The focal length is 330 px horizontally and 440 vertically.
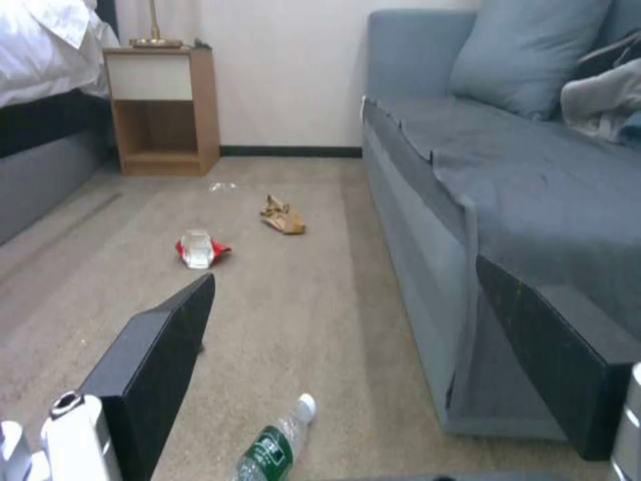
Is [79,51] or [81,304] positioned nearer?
[81,304]

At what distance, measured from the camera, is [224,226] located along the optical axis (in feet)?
3.856

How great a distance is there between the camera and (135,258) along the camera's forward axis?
992 mm

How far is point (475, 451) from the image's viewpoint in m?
0.523

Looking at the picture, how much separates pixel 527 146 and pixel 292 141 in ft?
4.517

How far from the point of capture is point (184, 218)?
122.2cm

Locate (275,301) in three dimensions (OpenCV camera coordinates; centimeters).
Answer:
(-11.4, 12.4, 83.4)

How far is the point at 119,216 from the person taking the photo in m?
1.234

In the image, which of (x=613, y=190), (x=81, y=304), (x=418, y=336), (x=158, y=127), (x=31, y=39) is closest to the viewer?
(x=613, y=190)

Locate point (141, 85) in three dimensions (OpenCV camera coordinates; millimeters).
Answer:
(-809, -513, 1477)

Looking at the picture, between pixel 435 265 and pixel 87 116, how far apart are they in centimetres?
161.1

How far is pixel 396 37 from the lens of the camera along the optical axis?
1575 mm

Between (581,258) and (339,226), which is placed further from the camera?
(339,226)

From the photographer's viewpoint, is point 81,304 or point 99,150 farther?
point 99,150

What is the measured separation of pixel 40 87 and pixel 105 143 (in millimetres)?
621

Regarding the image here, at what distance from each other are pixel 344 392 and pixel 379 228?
63.0cm

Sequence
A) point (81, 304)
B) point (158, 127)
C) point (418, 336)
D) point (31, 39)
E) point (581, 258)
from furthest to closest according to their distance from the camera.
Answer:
point (158, 127)
point (31, 39)
point (81, 304)
point (418, 336)
point (581, 258)

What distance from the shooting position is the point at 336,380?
63.7 centimetres

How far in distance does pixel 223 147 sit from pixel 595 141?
5.507 feet

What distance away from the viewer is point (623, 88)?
2.389 ft

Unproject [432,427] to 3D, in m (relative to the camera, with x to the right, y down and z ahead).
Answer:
(0.191, 0.245, 0.558)

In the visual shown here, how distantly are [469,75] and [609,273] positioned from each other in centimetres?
112.4

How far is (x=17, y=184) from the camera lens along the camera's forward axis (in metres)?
1.098
